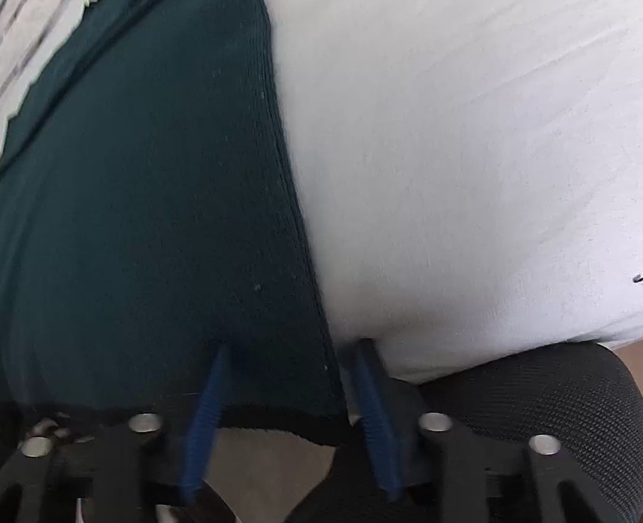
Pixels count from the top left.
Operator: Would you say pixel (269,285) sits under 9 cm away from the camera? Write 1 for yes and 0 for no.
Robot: 0
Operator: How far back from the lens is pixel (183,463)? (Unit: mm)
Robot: Close to 65 mm.
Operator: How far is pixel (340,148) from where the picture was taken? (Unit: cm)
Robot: The camera is 13.6 cm from pixel (340,148).
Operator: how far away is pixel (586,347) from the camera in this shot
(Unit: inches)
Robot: Around 4.0 in.
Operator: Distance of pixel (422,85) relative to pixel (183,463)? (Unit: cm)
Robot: roughly 13.9 cm
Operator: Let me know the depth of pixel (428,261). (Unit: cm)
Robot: Pixel (428,261) sits about 11.6 cm away.
